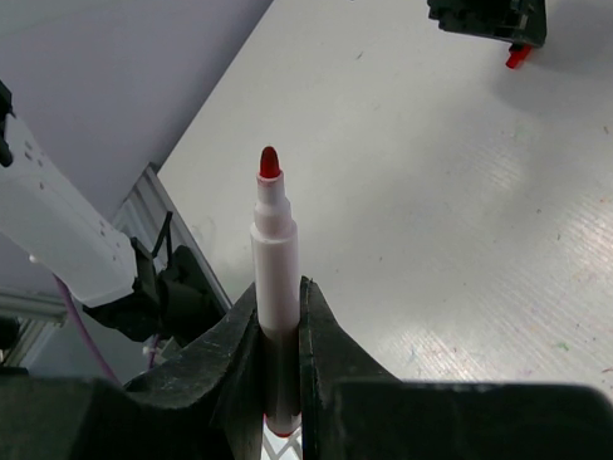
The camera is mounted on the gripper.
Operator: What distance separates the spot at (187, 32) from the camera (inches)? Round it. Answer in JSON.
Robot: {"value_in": 27}
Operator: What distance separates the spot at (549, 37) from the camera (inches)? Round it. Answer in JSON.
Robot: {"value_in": 16}
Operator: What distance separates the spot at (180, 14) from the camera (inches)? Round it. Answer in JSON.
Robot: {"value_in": 27}
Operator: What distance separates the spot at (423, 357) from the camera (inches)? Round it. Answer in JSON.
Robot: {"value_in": 16}
